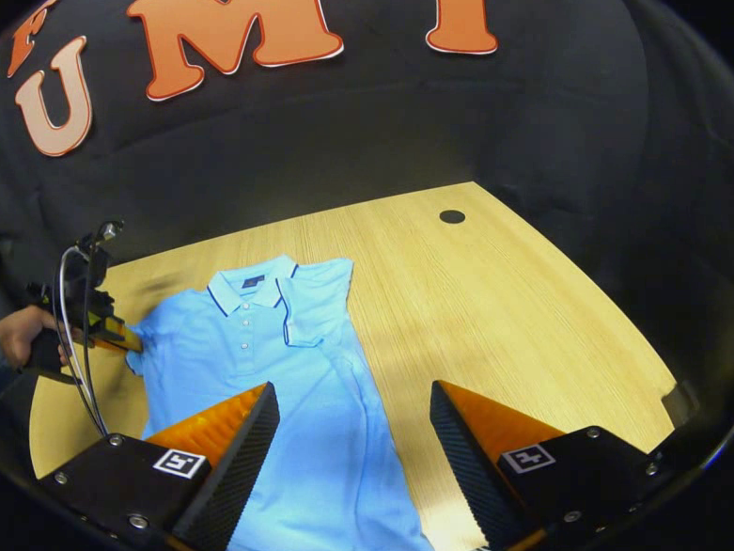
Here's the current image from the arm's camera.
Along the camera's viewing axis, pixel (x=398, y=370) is 33.1 cm out.
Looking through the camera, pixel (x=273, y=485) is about 22.2 cm away.
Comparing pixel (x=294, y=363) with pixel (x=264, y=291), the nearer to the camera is pixel (x=294, y=363).
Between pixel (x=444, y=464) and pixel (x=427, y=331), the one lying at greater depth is pixel (x=427, y=331).
